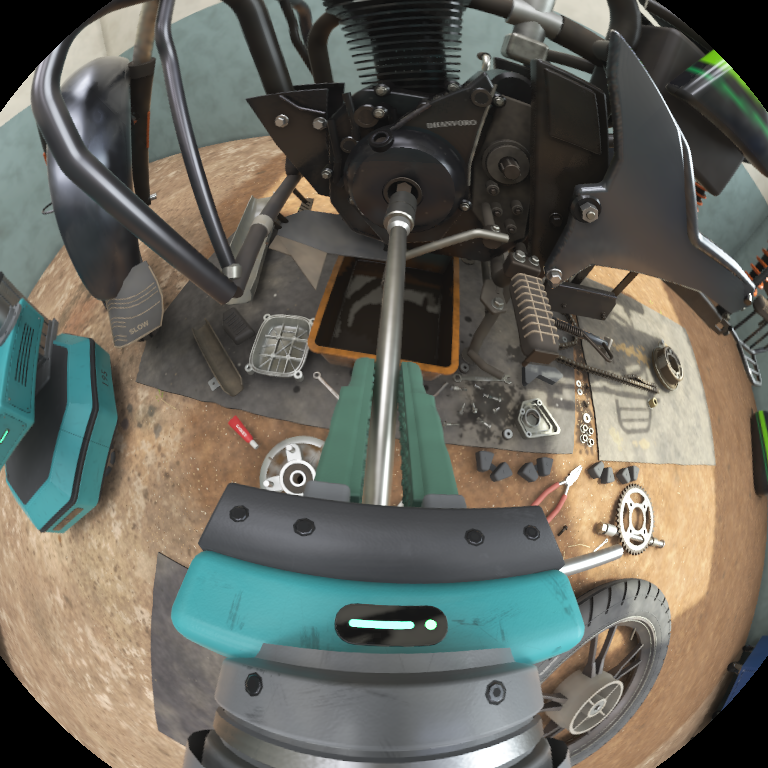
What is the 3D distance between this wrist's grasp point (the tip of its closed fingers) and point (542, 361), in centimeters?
16.6

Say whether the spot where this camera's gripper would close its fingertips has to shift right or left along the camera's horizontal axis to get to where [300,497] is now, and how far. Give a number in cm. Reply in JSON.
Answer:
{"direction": "left", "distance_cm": 2.1}

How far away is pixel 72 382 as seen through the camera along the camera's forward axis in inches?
12.29

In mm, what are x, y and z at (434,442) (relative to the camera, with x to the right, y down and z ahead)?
(18, 21, 100)

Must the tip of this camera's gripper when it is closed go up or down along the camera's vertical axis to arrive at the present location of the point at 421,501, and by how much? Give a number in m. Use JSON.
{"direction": "down", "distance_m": 0.041}

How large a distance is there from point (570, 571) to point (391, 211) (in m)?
0.298

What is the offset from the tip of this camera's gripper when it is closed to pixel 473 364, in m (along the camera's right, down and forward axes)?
(0.176, -0.032, 0.376)

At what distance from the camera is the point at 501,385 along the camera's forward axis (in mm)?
534

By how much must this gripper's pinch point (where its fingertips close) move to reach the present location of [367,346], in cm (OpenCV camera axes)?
(-3.2, -6.3, 35.5)

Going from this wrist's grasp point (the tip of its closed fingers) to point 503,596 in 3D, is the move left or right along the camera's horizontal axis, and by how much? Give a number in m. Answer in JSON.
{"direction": "right", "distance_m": 0.021}

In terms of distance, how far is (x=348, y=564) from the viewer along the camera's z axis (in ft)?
0.152

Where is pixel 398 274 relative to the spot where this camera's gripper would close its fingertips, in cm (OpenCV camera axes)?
(0.8, -6.9, 1.7)

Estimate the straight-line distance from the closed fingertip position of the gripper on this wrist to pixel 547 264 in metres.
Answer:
0.274

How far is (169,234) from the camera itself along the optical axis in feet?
0.531

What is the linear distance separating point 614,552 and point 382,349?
21.7 centimetres

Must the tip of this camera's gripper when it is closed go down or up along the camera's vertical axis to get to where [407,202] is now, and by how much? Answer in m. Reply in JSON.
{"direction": "up", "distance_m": 0.155}

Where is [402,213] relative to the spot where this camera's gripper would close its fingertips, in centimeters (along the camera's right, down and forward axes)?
(1.4, -13.7, 4.1)

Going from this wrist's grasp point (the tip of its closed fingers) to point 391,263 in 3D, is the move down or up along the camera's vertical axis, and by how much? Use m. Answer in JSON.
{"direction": "up", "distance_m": 0.079}

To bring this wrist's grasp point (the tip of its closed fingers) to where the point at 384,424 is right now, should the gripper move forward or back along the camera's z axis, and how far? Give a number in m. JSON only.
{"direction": "back", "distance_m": 0.025}
